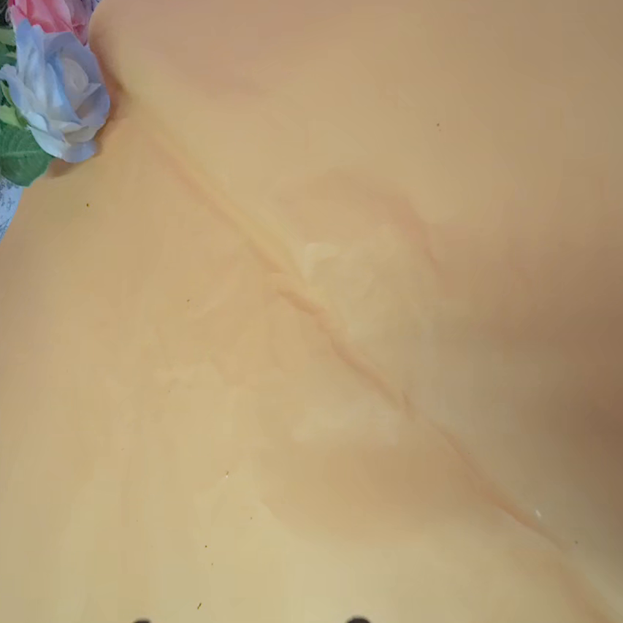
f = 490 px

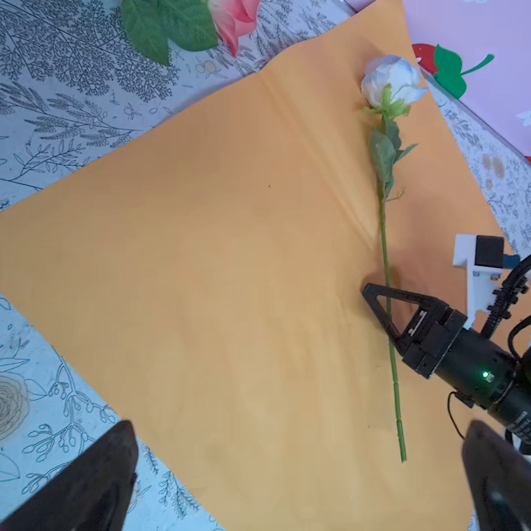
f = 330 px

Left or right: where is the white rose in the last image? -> Right
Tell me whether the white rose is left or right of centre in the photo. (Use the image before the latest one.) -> Left
